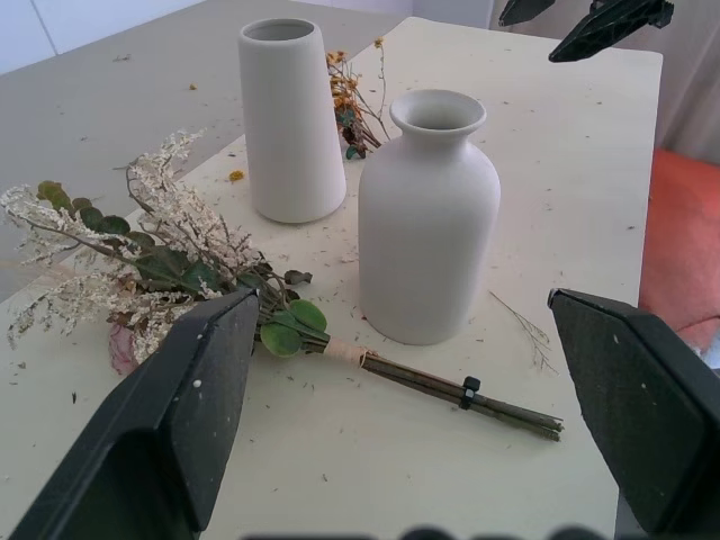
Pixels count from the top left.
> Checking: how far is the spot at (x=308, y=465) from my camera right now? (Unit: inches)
Somewhere near 9.2 in.
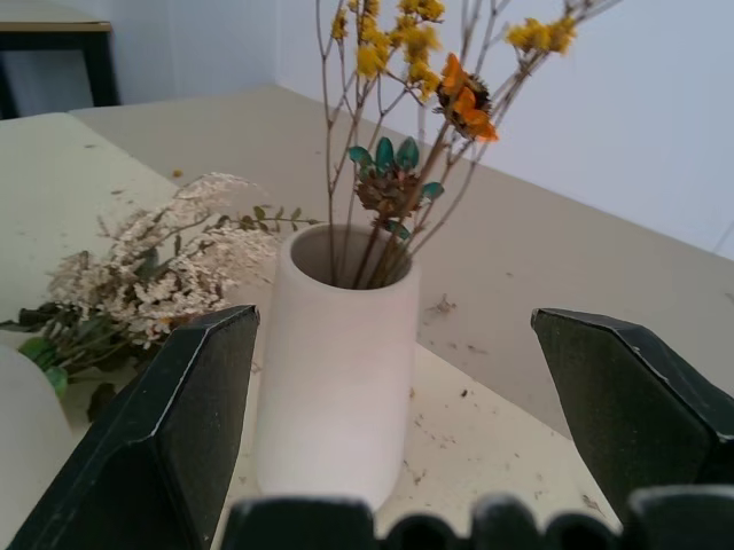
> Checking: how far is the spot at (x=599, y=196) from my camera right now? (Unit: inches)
Somewhere near 23.4 in.
